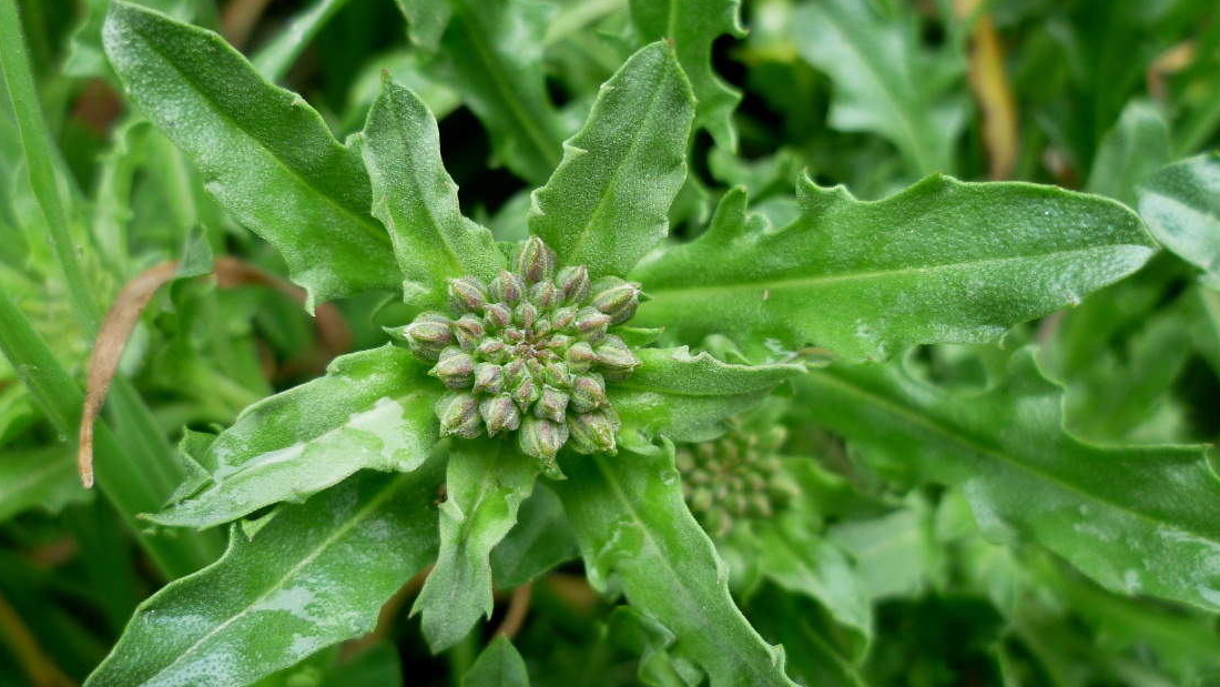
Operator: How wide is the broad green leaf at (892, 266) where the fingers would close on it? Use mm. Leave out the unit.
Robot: 11
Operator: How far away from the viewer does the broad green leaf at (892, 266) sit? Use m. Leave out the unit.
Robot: 0.11
